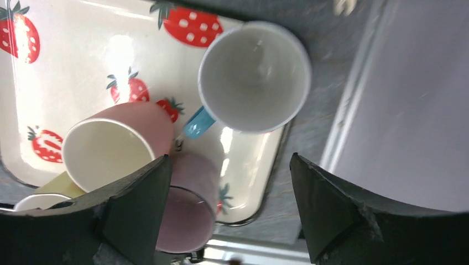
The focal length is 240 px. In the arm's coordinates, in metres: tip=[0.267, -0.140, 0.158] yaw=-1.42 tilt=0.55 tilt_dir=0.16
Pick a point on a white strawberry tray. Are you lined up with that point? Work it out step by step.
White strawberry tray: at (97, 53)
Where the gripper would land: (233, 105)
Offset right in the picture ≈ -0.155 m
Offset up in the picture ≈ 0.062 m
Picture right, in the arm's axes = (cos(yaw), sin(yaw)) = (cos(-1.42), sin(-1.42)) = (0.150, -0.989)
Picture up, in the arm's axes = (-sin(yaw), cos(yaw)) = (0.989, 0.150)
Move = offset right * picture right + offset up * picture up = -0.155 * (0.150, -0.989) + 0.062 * (0.989, 0.150) = (0.038, 0.163) m
Goal = tip + move = (0.267, -0.140) + (0.038, 0.163) = (0.305, 0.023) m
Length of the move = sqrt(0.038^2 + 0.163^2) = 0.167 m
Lined up (within 0.02 m)? 0.167 >= 0.02, so no
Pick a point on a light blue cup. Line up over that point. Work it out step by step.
Light blue cup: at (254, 70)
Where the gripper would land: (233, 105)
Offset right in the picture ≈ 0.025 m
Offset up in the picture ≈ 0.043 m
Picture right, in the arm's axes = (cos(yaw), sin(yaw)) = (cos(-1.42), sin(-1.42)) = (0.150, -0.989)
Picture up, in the arm's axes = (-sin(yaw), cos(yaw)) = (0.989, 0.150)
Move = offset right * picture right + offset up * picture up = 0.025 * (0.150, -0.989) + 0.043 * (0.989, 0.150) = (0.046, -0.018) m
Goal = tip + move = (0.267, -0.140) + (0.046, -0.018) = (0.313, -0.158) m
Length of the move = sqrt(0.046^2 + (-0.018)^2) = 0.049 m
Lined up to begin with (within 0.02 m)? 0.049 >= 0.02, so no
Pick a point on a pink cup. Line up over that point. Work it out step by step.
Pink cup: at (118, 140)
Where the gripper would land: (233, 105)
Offset right in the picture ≈ -0.128 m
Offset up in the picture ≈ -0.029 m
Picture right, in the arm's axes = (cos(yaw), sin(yaw)) = (cos(-1.42), sin(-1.42)) = (0.150, -0.989)
Picture up, in the arm's axes = (-sin(yaw), cos(yaw)) = (0.989, 0.150)
Move = offset right * picture right + offset up * picture up = -0.128 * (0.150, -0.989) + (-0.029) * (0.989, 0.150) = (-0.048, 0.122) m
Goal = tip + move = (0.267, -0.140) + (-0.048, 0.122) = (0.219, -0.018) m
Length of the move = sqrt((-0.048)^2 + 0.122^2) = 0.131 m
Lined up to begin with (within 0.02 m)? 0.131 >= 0.02, so no
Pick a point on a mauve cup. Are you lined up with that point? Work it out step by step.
Mauve cup: at (188, 222)
Where the gripper would land: (233, 105)
Offset right in the picture ≈ -0.055 m
Offset up in the picture ≈ -0.137 m
Picture right, in the arm's axes = (cos(yaw), sin(yaw)) = (cos(-1.42), sin(-1.42)) = (0.150, -0.989)
Picture up, in the arm's axes = (-sin(yaw), cos(yaw)) = (0.989, 0.150)
Move = offset right * picture right + offset up * picture up = -0.055 * (0.150, -0.989) + (-0.137) * (0.989, 0.150) = (-0.144, 0.034) m
Goal = tip + move = (0.267, -0.140) + (-0.144, 0.034) = (0.123, -0.106) m
Length of the move = sqrt((-0.144)^2 + 0.034^2) = 0.148 m
Lined up (within 0.02 m)? 0.148 >= 0.02, so no
